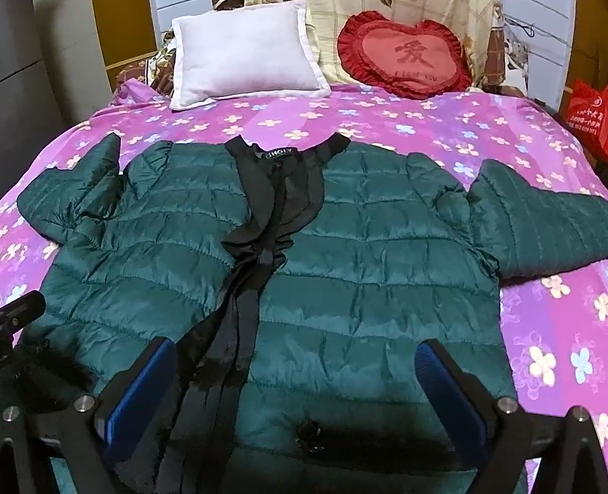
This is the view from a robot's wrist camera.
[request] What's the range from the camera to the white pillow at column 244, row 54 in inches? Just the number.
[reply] 26.3
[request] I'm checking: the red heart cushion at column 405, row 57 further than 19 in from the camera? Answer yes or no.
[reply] yes
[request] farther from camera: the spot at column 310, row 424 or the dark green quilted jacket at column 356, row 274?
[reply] dark green quilted jacket at column 356, row 274
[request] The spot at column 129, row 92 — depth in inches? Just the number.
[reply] 29.1
